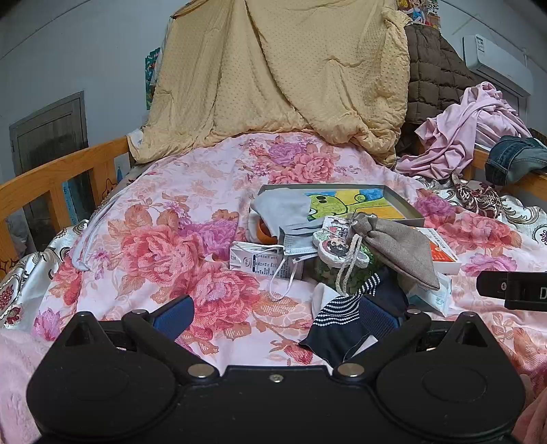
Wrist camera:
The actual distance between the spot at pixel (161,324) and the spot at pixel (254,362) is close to 16 centimeters.
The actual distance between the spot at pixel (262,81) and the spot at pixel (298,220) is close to 86 centimeters.
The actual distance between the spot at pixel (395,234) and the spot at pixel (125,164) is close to 83 centimeters.
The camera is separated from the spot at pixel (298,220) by 42 centimeters.
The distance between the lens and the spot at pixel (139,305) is 26 centimeters.
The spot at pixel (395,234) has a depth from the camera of 32 centimeters.
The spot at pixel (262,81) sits 97 centimeters from the camera.
